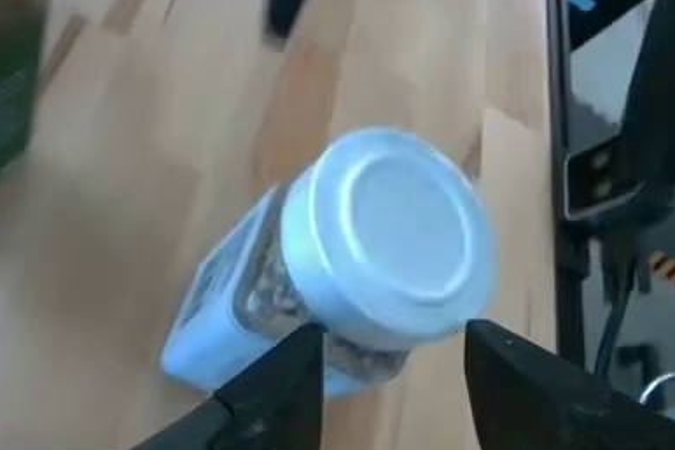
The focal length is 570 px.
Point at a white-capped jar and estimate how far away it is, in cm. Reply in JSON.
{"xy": [357, 253], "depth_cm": 9.9}
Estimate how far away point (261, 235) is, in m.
0.125
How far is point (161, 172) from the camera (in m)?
0.206
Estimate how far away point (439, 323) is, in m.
0.103
